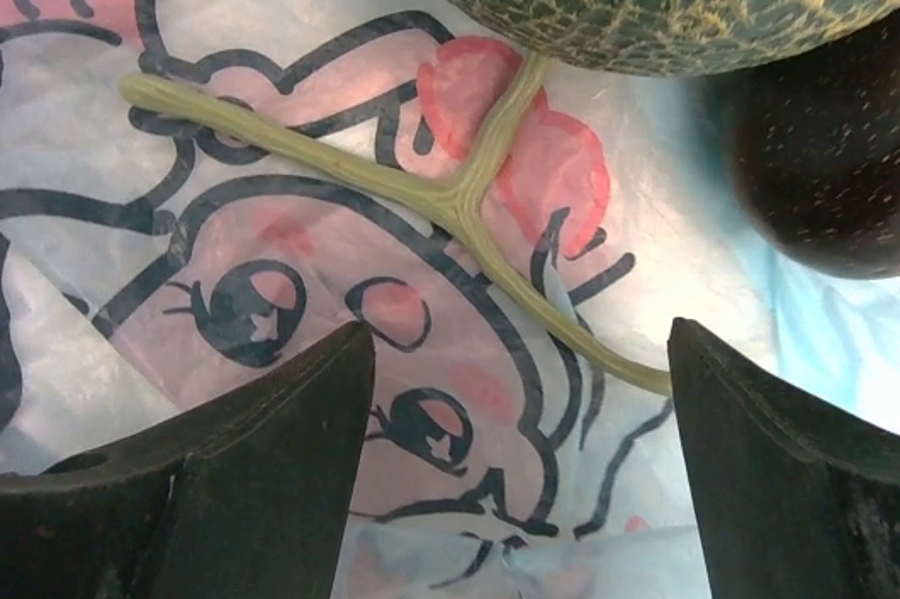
Would a block dropped immediately to the image-left of the dark round fruit @ x=883, y=143 crowd the space between the dark round fruit @ x=883, y=143 and the pale T-shaped stem @ x=461, y=202?
yes
Compared with the spot now at the image centre, does the dark round fruit @ x=883, y=143 slip out of the picture earlier or later when the camera turns right?
later
